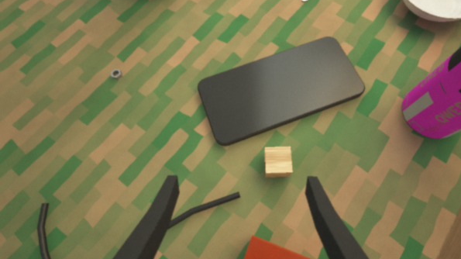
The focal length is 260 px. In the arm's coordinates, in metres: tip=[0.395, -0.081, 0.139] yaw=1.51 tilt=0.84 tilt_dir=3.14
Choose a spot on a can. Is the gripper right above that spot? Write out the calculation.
Can: at (456, 89)
Spot straight below the gripper: (250, 202)
Offset right in the picture ≈ 0.148 m
Offset up in the picture ≈ 0.071 m
Picture right, in the arm's axes = (cos(yaw), sin(yaw)) = (cos(1.51), sin(1.51)) = (0.061, 0.998)
Picture up, in the arm's axes = (-sin(yaw), cos(yaw)) = (-0.998, 0.061)
Move = offset right × picture right + offset up × picture up = 0.148 × (0.061, 0.998) + 0.071 × (-0.998, 0.061) = (-0.062, 0.152) m
New position = tip + move = (0.395, -0.081) + (-0.062, 0.152) = (0.333, 0.071) m
Distance to move = √((-0.062)² + 0.152²) = 0.164 m
Lined up (within 0.02 m)? 0.164 ≥ 0.02, so no
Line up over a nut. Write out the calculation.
Nut: at (115, 73)
Spot straight below the gripper: (250, 202)
Offset right in the picture ≈ -0.144 m
Offset up in the picture ≈ 0.132 m
Picture right, in the arm's axes = (cos(yaw), sin(yaw)) = (cos(1.51), sin(1.51)) = (0.061, 0.998)
Picture up, in the arm's axes = (-sin(yaw), cos(yaw)) = (-0.998, 0.061)
Move = offset right × picture right + offset up × picture up = -0.144 × (0.061, 0.998) + 0.132 × (-0.998, 0.061) = (-0.141, -0.136) m
New position = tip + move = (0.395, -0.081) + (-0.141, -0.136) = (0.254, -0.217) m
Distance to move = √((-0.141)² + (-0.136)²) = 0.196 m
Lined up before the move (within 0.02 m)? 0.196 ≥ 0.02, so no
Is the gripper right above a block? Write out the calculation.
Block: at (278, 161)
Spot straight below the gripper: (250, 202)
Offset right in the picture ≈ 0.025 m
Offset up in the picture ≈ 0.032 m
Picture right, in the arm's axes = (cos(yaw), sin(yaw)) = (cos(1.51), sin(1.51)) = (0.061, 0.998)
Picture up, in the arm's axes = (-sin(yaw), cos(yaw)) = (-0.998, 0.061)
Move = offset right × picture right + offset up × picture up = 0.025 × (0.061, 0.998) + 0.032 × (-0.998, 0.061) = (-0.030, 0.027) m
New position = tip + move = (0.395, -0.081) + (-0.030, 0.027) = (0.365, -0.054) m
Distance to move = √((-0.030)² + 0.027²) = 0.040 m
Lined up (within 0.02 m)? 0.040 ≥ 0.02, so no
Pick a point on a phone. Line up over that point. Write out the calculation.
Phone: at (278, 90)
Spot straight below the gripper: (250, 202)
Offset right in the picture ≈ 0.029 m
Offset up in the picture ≈ 0.106 m
Picture right, in the arm's axes = (cos(yaw), sin(yaw)) = (cos(1.51), sin(1.51)) = (0.061, 0.998)
Picture up, in the arm's axes = (-sin(yaw), cos(yaw)) = (-0.998, 0.061)
Move = offset right × picture right + offset up × picture up = 0.029 × (0.061, 0.998) + 0.106 × (-0.998, 0.061) = (-0.104, 0.035) m
New position = tip + move = (0.395, -0.081) + (-0.104, 0.035) = (0.291, -0.046) m
Distance to move = √((-0.104)² + 0.035²) = 0.110 m
Lined up before the move (within 0.02 m)? 0.110 ≥ 0.02, so no
